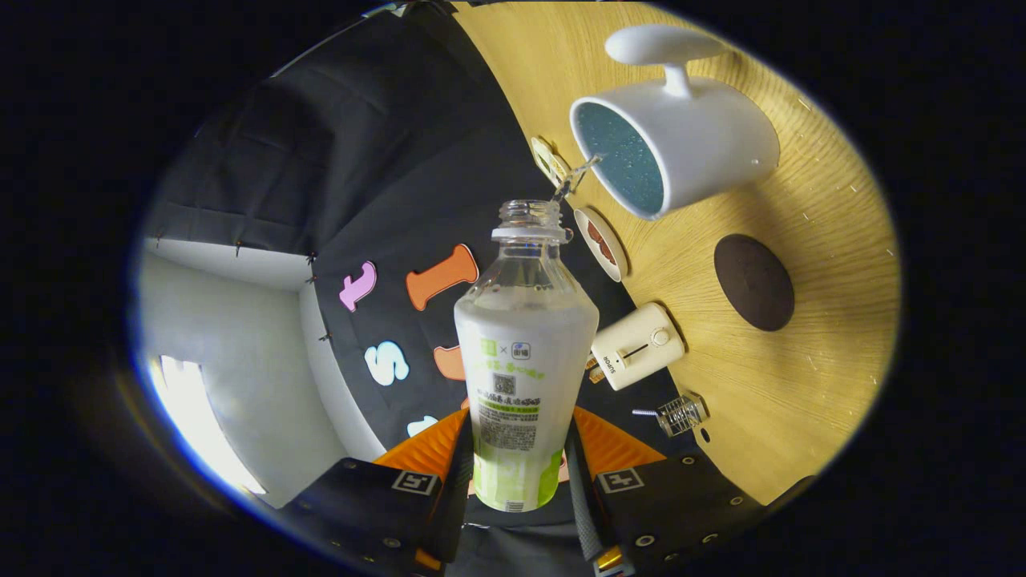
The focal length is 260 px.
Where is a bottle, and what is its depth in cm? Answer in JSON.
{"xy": [525, 353], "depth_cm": 8.7}
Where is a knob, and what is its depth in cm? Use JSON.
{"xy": [660, 336], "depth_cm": 37.0}
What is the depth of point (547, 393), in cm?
9.4
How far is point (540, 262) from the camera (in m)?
0.100
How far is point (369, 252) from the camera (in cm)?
107.2
